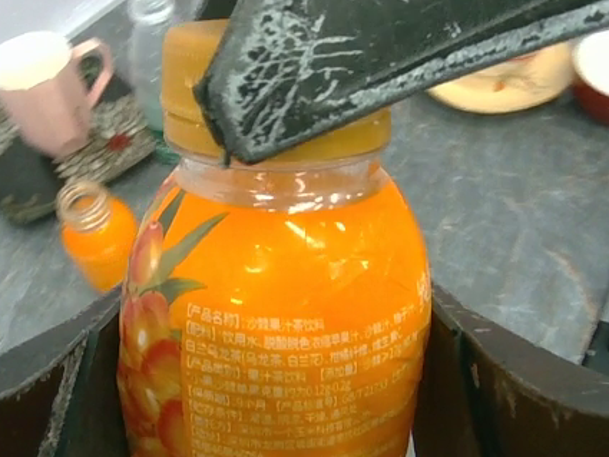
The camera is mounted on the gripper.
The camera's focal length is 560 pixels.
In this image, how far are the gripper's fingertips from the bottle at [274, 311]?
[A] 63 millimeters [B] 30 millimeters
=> A
